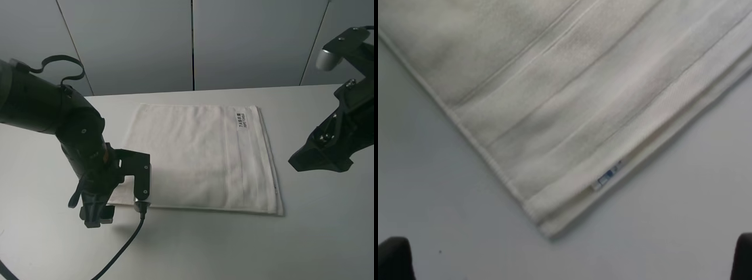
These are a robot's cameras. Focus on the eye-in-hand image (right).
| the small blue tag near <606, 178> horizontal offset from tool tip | right 0.030 metres |
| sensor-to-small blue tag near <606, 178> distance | 0.285 metres |
